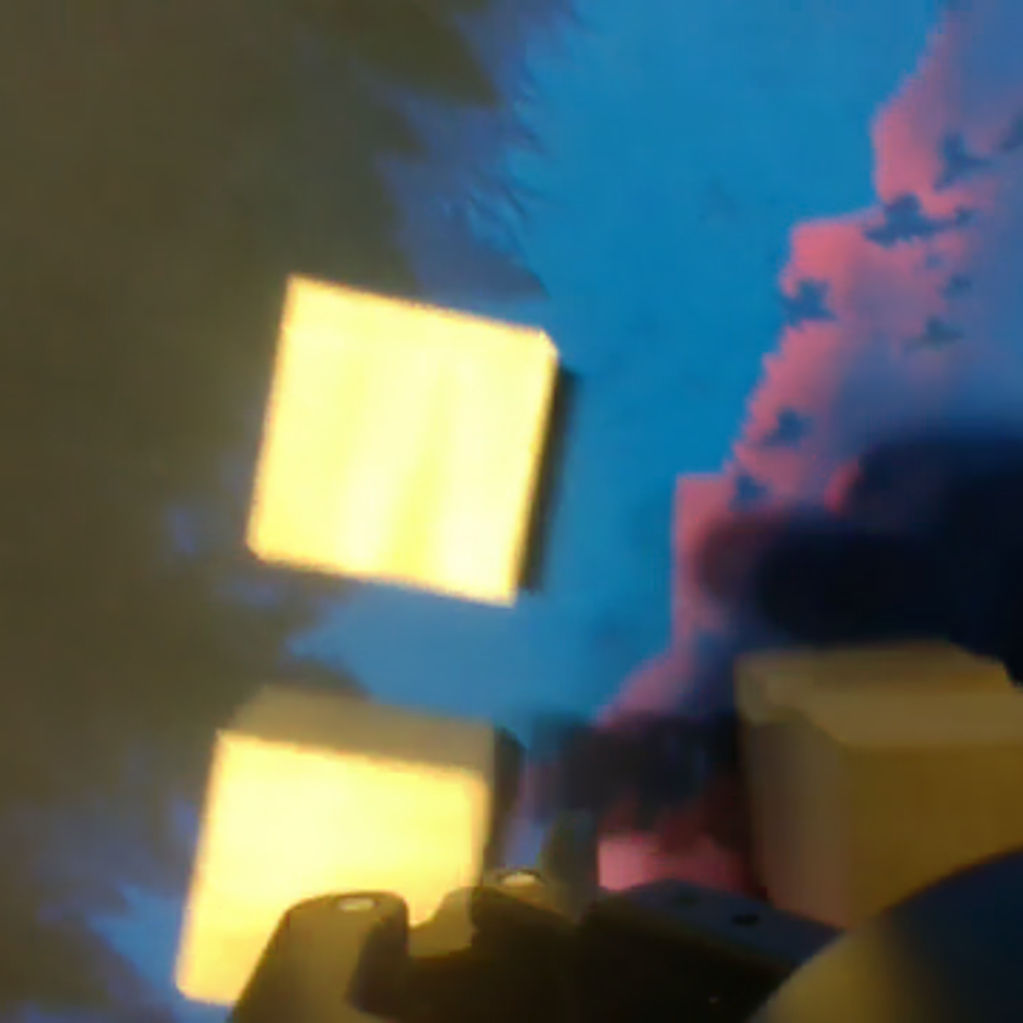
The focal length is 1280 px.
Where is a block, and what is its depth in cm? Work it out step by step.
Position in the image: (413, 385)
Opposite edges: (377, 580), (429, 309)
Size in pixels = sqrt((429 - 377)^2 + (580 - 309)^2) = 276 px
Physical size: about 6.2 cm
Depth = focal length * physical size / size in pixels = 1280 * 6.2 / 276 = 28.8 cm
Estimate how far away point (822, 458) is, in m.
0.359
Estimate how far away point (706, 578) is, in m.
0.356
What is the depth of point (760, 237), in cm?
35.5
